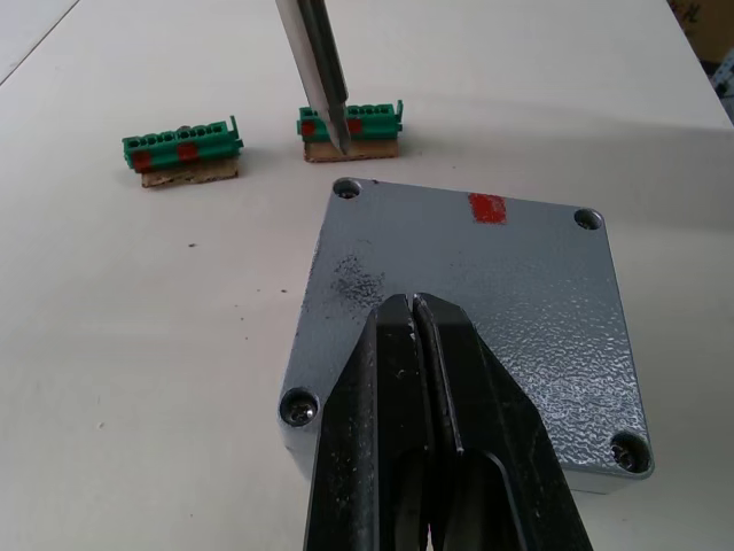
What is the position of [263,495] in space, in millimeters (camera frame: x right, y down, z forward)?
(-31, 66, 133)

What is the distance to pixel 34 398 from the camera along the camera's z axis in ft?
0.478

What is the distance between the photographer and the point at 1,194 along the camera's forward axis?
0.193 meters

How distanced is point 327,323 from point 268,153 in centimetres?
13.7

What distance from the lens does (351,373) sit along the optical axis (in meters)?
0.074

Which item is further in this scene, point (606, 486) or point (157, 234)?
point (157, 234)

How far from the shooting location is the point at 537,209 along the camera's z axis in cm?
12.7

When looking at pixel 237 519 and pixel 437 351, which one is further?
pixel 237 519

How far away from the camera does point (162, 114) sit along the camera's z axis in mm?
227

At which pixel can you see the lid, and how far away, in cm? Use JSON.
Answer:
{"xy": [482, 287], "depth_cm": 11.2}

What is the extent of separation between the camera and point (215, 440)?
0.141 m

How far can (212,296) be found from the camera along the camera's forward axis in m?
0.171

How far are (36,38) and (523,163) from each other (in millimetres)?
283

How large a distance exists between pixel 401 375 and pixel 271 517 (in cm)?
9.0

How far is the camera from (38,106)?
22.6 cm

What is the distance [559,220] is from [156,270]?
14.6 cm

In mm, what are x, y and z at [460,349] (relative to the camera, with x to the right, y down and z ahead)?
(15, 13, 75)
